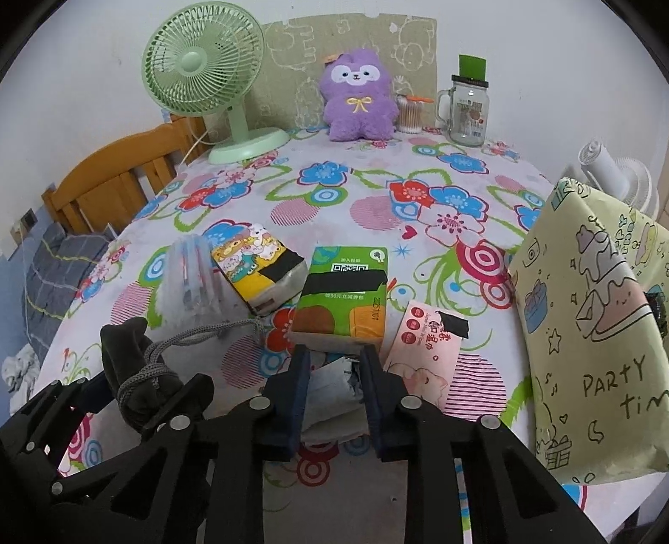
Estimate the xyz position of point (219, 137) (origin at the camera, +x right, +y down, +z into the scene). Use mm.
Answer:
(-294, -351, 566)

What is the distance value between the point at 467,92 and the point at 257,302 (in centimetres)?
48.8

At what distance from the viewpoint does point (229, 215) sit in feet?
0.95

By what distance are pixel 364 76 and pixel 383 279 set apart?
43.6 cm

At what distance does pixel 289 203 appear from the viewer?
0.29 m

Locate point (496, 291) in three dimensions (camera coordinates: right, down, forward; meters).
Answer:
(0.126, 0.013, 0.176)

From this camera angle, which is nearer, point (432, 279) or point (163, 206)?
point (432, 279)

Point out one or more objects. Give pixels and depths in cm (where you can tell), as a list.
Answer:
- green desk fan [200,68]
- yellow cartoon tissue pack [255,264]: 18.3 cm
- green tissue pack [342,300]: 15.2 cm
- purple plush toy [357,96]: 39.3 cm
- pink wet-wipe pack [425,344]: 14.2 cm
- cotton-swab tub [408,113]: 44.4 cm

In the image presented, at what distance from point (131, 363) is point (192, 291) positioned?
90 millimetres

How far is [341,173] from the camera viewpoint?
0.34 meters

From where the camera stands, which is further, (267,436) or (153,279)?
(153,279)

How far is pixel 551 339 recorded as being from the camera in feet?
0.34

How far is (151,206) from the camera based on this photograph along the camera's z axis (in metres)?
0.36

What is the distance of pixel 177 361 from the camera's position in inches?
6.19

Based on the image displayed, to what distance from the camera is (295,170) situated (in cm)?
35.7

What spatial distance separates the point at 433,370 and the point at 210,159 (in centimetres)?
53.0

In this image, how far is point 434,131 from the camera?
0.48 meters

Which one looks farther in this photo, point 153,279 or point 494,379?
point 153,279
